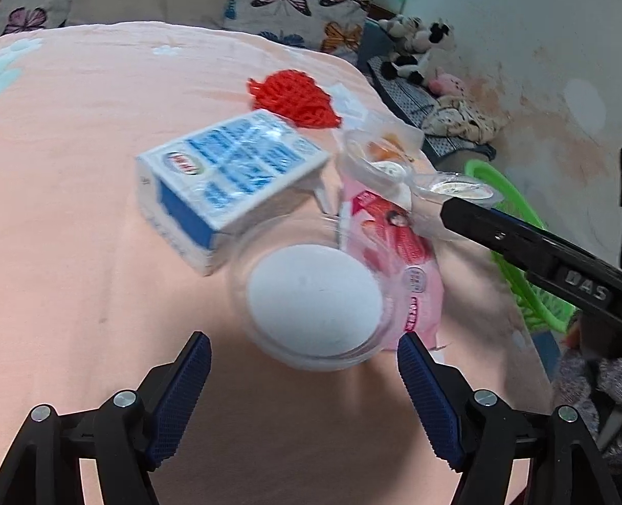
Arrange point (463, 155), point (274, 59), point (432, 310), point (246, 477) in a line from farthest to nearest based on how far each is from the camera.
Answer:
point (463, 155), point (274, 59), point (432, 310), point (246, 477)

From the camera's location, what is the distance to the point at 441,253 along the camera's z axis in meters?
0.256

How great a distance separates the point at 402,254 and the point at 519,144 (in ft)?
3.520

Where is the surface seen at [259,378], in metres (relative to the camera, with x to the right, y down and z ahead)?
(-0.024, 0.060, 0.140)

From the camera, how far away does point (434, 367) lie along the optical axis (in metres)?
0.091

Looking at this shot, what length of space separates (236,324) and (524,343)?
0.827 feet

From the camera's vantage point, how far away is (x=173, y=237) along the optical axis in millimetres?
157

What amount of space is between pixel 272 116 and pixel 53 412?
209 mm

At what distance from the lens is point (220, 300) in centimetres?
15.6

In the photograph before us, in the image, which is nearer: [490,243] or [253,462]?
[253,462]

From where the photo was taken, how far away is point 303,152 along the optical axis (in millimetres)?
190

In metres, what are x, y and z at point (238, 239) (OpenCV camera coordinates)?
(-0.038, -0.007, 0.163)

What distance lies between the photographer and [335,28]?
982 millimetres

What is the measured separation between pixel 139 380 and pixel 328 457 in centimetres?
9.4

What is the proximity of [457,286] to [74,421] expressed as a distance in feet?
0.849

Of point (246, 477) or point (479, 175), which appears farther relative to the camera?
point (479, 175)

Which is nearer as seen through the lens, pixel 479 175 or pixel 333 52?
pixel 479 175

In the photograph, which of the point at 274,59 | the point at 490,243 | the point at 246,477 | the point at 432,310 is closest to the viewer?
the point at 246,477

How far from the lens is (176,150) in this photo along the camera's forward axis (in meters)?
0.150

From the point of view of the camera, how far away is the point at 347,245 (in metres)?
0.207

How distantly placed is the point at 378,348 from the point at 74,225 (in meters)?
0.187

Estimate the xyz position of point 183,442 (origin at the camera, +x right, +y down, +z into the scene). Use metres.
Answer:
(-0.053, 0.081, 0.108)

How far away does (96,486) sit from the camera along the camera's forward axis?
0.078 m
